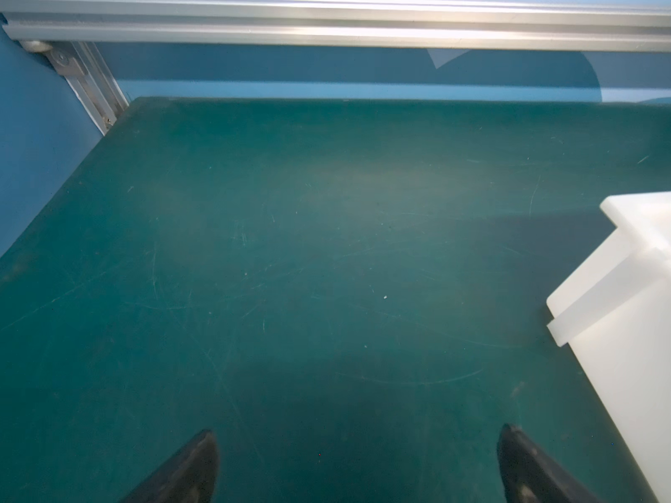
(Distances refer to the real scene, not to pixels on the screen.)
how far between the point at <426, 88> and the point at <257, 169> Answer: Approximately 9.3 in
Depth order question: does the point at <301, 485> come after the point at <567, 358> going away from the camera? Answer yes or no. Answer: No
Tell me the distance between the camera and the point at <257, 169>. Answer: Approximately 10.9 in
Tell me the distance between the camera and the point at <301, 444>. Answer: Approximately 5.4 in
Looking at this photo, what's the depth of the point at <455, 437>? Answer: Approximately 5.3 in
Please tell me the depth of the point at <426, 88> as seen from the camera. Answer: Approximately 14.0 in
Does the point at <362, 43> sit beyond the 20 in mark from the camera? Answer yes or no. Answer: No
